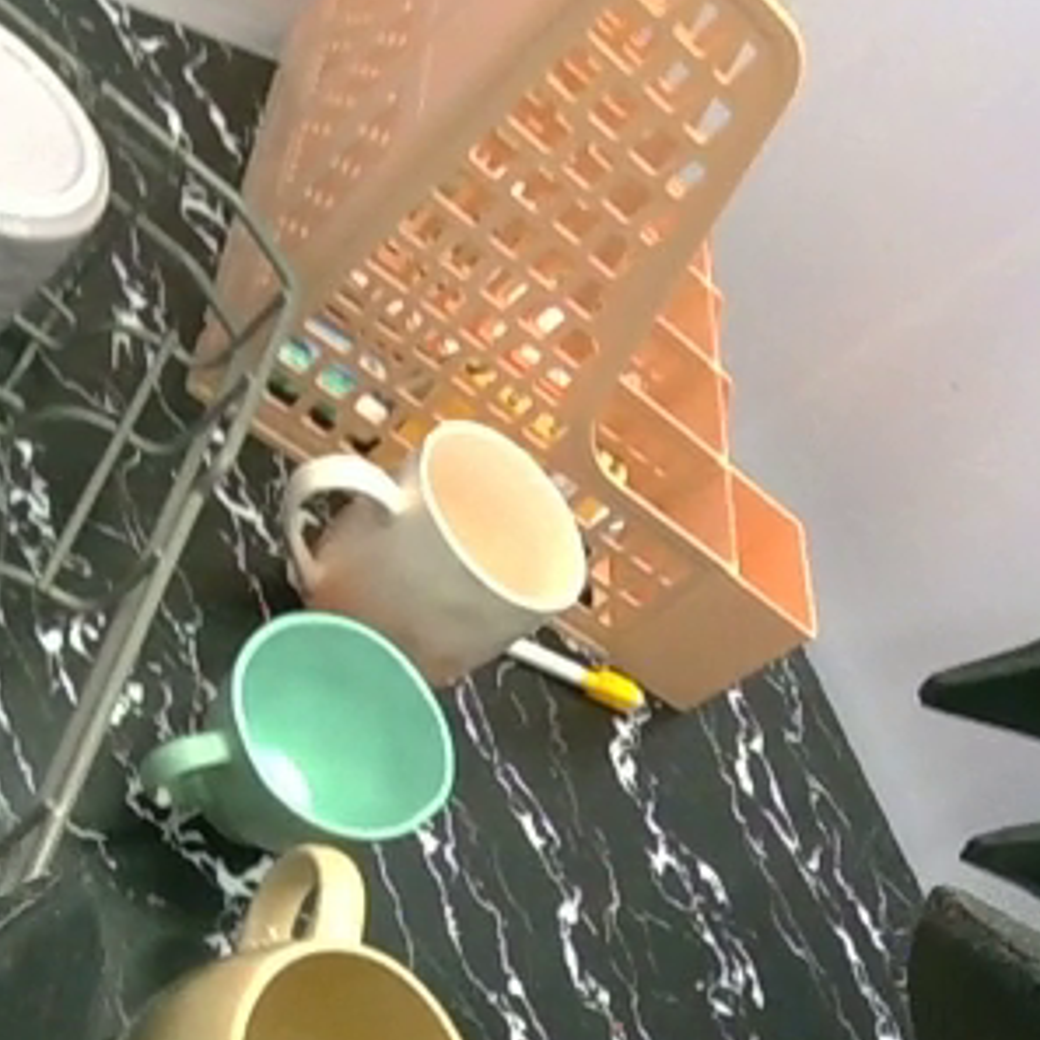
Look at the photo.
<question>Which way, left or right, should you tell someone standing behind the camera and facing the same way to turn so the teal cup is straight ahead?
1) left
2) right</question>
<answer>1</answer>
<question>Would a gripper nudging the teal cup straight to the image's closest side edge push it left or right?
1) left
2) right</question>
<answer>1</answer>
